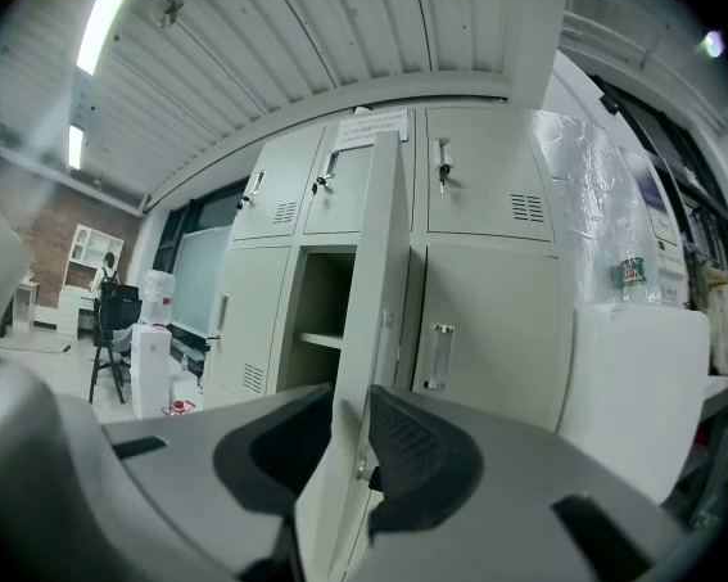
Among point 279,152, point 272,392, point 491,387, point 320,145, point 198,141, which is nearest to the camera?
point 491,387

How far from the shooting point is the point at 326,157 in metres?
0.49

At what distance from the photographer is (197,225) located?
2214mm

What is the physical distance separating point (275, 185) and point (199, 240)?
7.868 ft

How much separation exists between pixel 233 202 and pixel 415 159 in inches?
96.28

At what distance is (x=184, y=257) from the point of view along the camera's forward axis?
6.893 ft

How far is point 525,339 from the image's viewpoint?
11.00 inches

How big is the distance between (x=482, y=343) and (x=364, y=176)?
44.3 centimetres

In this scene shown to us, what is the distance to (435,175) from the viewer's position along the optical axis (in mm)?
386

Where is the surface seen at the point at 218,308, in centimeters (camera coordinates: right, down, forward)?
(-44.7, 5.6, 50.9)

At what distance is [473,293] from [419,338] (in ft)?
0.41

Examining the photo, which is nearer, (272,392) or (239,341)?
(272,392)

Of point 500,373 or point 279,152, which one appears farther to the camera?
point 279,152

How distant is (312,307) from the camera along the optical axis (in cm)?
50.8

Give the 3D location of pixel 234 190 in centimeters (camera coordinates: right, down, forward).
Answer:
(-160.3, -126.3, 197.6)

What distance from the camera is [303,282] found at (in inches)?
18.33

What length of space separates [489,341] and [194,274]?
2820 millimetres

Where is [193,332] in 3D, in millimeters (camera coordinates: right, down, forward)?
(-1916, 466, 1712)

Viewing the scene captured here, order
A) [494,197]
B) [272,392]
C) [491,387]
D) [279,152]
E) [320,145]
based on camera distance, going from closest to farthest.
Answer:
[491,387]
[494,197]
[272,392]
[320,145]
[279,152]

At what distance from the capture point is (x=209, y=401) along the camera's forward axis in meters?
0.46

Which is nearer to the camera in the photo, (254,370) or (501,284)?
(501,284)

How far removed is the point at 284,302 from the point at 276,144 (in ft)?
2.05

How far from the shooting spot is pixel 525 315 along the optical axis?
28.7 cm
